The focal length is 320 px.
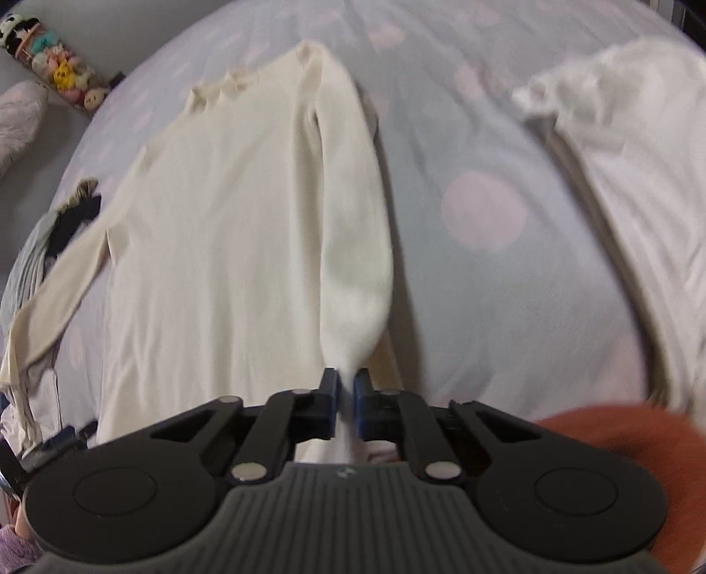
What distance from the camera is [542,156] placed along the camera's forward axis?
0.236 m

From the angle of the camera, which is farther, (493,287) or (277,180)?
(277,180)

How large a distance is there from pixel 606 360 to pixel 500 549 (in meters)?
0.215

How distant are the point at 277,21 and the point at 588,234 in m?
0.710

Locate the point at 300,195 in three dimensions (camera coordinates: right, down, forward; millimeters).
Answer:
(-44, -94, 306)

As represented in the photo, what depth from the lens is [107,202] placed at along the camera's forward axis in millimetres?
487

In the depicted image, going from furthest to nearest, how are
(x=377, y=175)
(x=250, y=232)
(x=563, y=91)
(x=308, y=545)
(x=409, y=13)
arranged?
1. (x=409, y=13)
2. (x=250, y=232)
3. (x=377, y=175)
4. (x=563, y=91)
5. (x=308, y=545)

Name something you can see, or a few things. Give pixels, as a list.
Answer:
- orange rug [626,446]

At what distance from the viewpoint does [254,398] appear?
0.841 feet

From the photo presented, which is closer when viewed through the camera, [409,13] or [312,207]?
[312,207]

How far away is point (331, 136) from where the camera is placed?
29.5cm

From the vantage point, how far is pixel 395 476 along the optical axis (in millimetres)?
54

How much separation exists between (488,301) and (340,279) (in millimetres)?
109

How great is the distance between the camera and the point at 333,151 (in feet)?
0.946

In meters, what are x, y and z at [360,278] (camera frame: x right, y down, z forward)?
(0.010, -0.010, 0.238)

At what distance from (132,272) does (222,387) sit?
23.1cm

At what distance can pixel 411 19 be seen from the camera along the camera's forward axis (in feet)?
1.210

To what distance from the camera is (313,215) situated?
29.4cm
